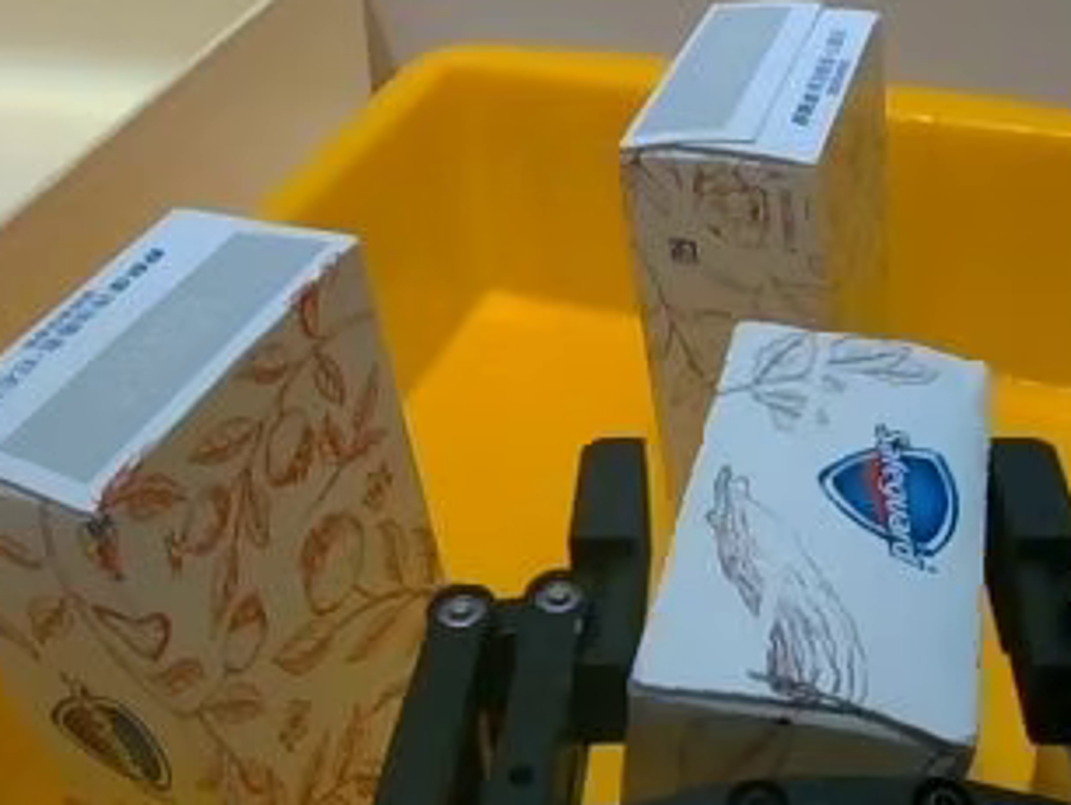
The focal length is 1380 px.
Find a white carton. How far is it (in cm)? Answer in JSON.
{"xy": [813, 631], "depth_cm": 14.4}
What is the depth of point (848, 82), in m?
0.245
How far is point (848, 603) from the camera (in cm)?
14.6
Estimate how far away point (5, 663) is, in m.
0.190
